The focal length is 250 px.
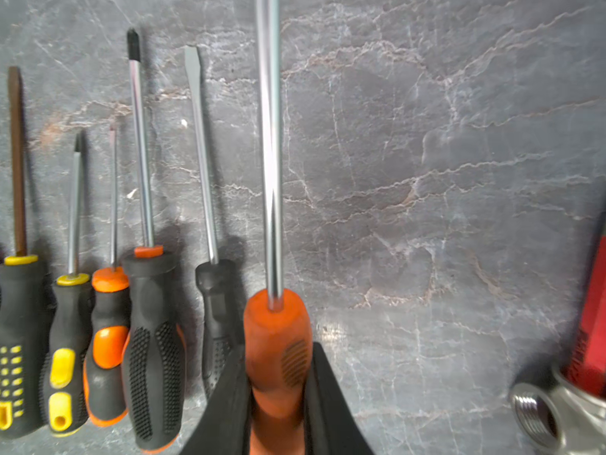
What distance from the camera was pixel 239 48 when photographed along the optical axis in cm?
12.1

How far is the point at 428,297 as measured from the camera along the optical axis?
142mm

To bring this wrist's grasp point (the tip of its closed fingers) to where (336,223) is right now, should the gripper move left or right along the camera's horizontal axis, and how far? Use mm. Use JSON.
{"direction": "right", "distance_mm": 27}

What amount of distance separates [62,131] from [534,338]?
0.272 m

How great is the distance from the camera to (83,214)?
0.134m

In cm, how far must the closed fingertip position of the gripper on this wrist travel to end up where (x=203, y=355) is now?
5.3

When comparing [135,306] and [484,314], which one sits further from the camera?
[484,314]

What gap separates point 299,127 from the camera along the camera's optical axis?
128 mm

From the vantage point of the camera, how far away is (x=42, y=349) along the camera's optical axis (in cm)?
12.8

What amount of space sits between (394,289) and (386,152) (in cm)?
6.6

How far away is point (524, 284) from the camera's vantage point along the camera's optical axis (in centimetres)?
14.1

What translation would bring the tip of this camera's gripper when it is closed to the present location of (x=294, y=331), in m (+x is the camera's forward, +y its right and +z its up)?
(-0.024, 0.008, 0.021)

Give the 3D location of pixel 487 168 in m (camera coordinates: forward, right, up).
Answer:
(0.132, 0.087, 0.027)

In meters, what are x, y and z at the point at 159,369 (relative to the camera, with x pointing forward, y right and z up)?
(0.119, -0.071, -0.065)

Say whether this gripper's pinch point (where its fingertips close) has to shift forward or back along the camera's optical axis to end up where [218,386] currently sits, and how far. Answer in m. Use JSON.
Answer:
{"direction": "back", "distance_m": 0.024}

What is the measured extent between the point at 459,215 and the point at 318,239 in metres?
0.070

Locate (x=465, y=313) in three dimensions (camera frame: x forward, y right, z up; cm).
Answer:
(14.4, 8.3, -4.1)

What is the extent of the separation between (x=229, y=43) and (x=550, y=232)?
0.179m

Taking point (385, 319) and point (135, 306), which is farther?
point (385, 319)

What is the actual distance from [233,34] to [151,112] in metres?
0.056

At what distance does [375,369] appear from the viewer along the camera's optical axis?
0.488 feet

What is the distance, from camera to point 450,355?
5.80 inches

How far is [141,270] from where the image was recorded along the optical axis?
11.5 cm

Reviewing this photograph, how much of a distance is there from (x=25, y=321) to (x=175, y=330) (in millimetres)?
84
